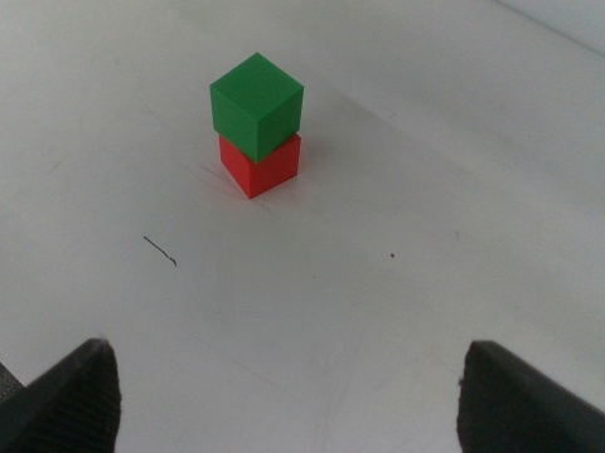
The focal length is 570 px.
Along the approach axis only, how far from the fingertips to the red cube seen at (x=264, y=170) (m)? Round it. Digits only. 0.35
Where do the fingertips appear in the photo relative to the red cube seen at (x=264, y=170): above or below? below
